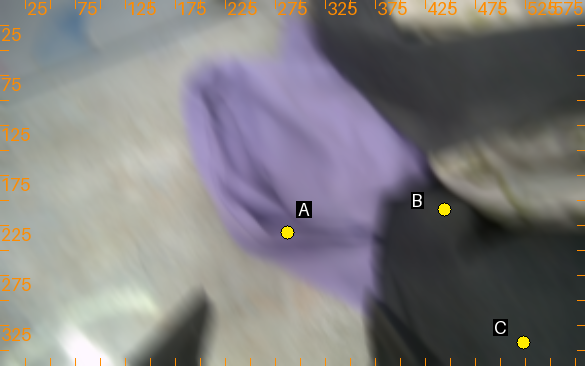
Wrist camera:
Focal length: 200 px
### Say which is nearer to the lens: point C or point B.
Between point C and point B, the lens is nearest to point C.

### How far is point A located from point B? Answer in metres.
The 3D distance between point A and point B comes to 0.104 meters.

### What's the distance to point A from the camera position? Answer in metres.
In this image, the depth of point A is roughly 0.136 meters.

